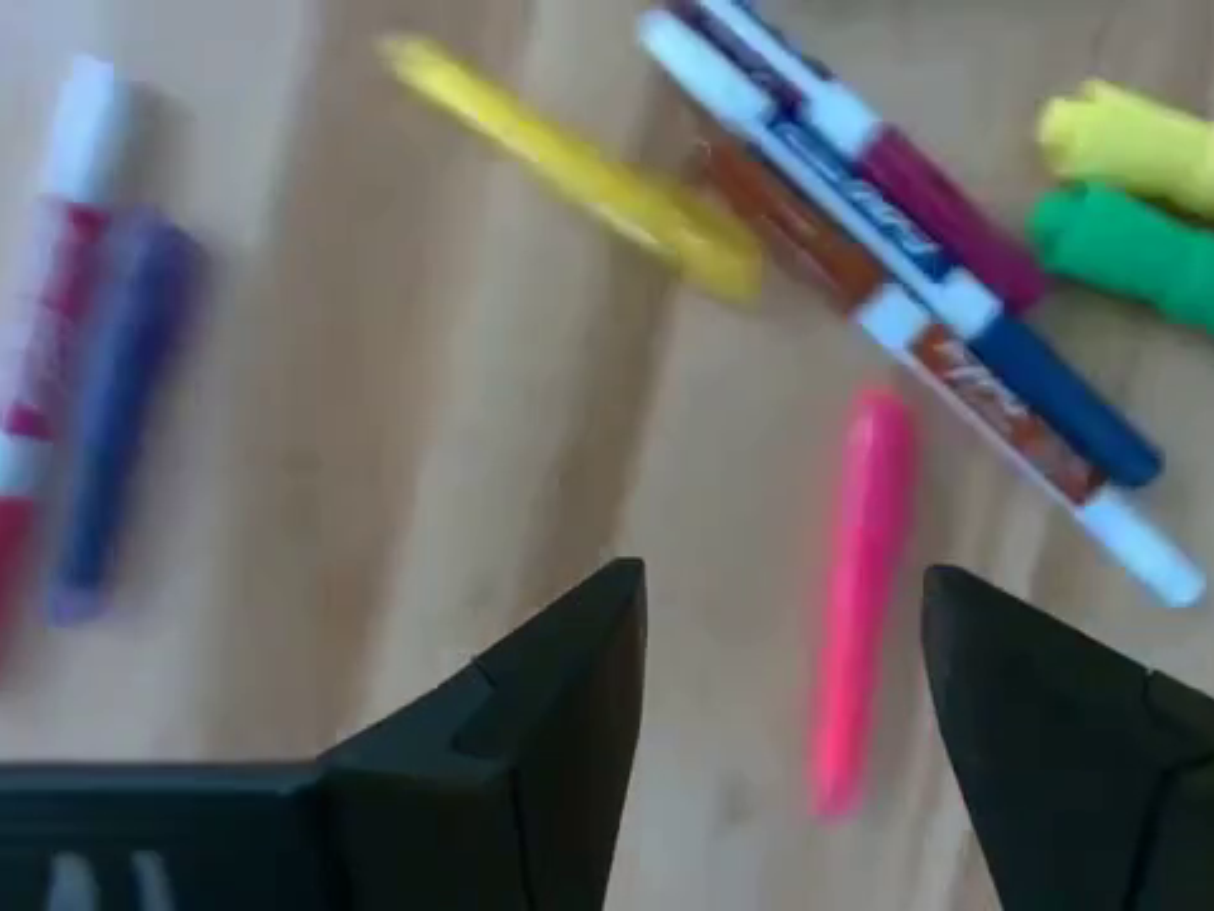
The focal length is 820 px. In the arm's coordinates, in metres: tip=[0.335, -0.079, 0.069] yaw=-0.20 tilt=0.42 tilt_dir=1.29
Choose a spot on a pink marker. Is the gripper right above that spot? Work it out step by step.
Pink marker: at (876, 489)
Where the gripper would land: (766, 575)
Error right in the image ≈ 0.022 m
Error up in the image ≈ 0.018 m
Image right, in the arm's axes = (cos(yaw), sin(yaw)) = (cos(-0.20), sin(-0.20)) = (0.980, -0.199)
Image up, in the arm's axes = (-sin(yaw), cos(yaw)) = (0.199, 0.980)
Move = error right · image right + error up · image up = 0.022 · (0.980, -0.199) + 0.018 · (0.199, 0.980) = (0.025, 0.013) m
New position = tip + move = (0.335, -0.079) + (0.025, 0.013) = (0.360, -0.066) m
Distance to move = √(0.025² + 0.013²) = 0.028 m
Lined up (within 0.02 m)? 0.028 ≥ 0.02, so no
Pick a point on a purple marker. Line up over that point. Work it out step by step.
Purple marker: at (155, 256)
Where the gripper would land: (766, 575)
Error right in the image ≈ -0.123 m
Error up in the image ≈ 0.064 m
Image right, in the arm's axes = (cos(yaw), sin(yaw)) = (cos(-0.20), sin(-0.20)) = (0.980, -0.199)
Image up, in the arm's axes = (-sin(yaw), cos(yaw)) = (0.199, 0.980)
Move = error right · image right + error up · image up = -0.123 · (0.980, -0.199) + 0.064 · (0.199, 0.980) = (-0.108, 0.087) m
New position = tip + move = (0.335, -0.079) + (-0.108, 0.087) = (0.227, 0.008) m
Distance to move = √((-0.108)² + 0.087²) = 0.139 m
Lined up before moving (within 0.02 m)? 0.139 ≥ 0.02, so no
